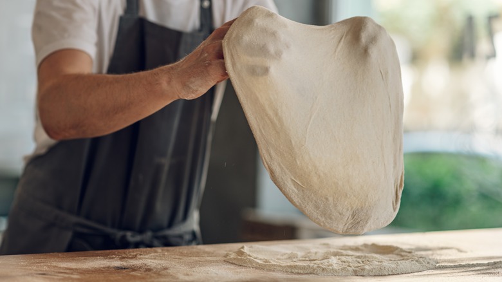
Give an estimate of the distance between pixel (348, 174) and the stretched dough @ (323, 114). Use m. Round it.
0.1 m
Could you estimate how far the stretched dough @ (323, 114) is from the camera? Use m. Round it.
1.4 m
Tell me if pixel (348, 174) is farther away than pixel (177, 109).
no
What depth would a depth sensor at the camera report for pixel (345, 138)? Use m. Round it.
1.4 m
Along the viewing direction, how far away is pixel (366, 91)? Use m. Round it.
1.4 m
